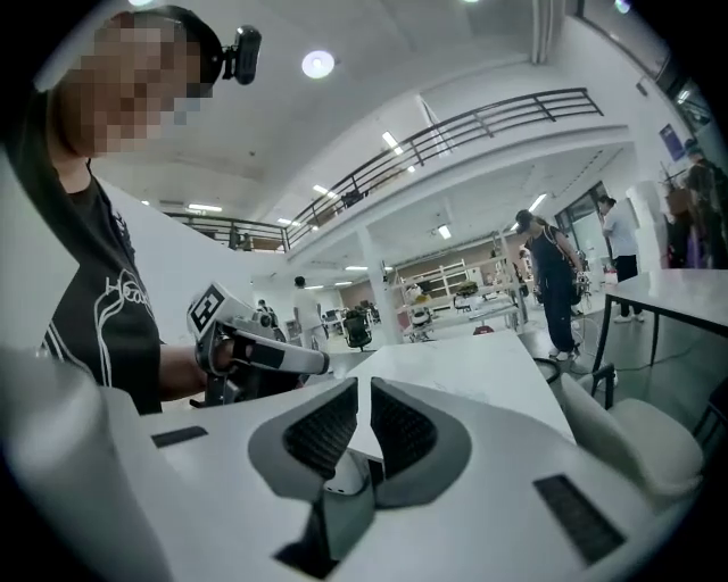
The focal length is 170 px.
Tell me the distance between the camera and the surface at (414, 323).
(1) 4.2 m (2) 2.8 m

(2) 2.8 m

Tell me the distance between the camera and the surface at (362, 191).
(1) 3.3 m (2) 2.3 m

(1) 3.3 m

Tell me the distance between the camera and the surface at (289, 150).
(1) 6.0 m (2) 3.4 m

(2) 3.4 m

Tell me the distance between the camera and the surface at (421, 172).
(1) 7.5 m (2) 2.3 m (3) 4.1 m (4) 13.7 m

(2) 2.3 m

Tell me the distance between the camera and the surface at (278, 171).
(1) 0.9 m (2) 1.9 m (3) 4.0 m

(3) 4.0 m

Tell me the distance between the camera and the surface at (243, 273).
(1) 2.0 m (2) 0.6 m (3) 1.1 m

(1) 2.0 m

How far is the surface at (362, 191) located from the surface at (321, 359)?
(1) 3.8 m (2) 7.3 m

(1) 3.8 m

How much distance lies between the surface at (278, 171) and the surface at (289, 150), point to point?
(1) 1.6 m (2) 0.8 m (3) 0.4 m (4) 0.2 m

(2) 0.8 m

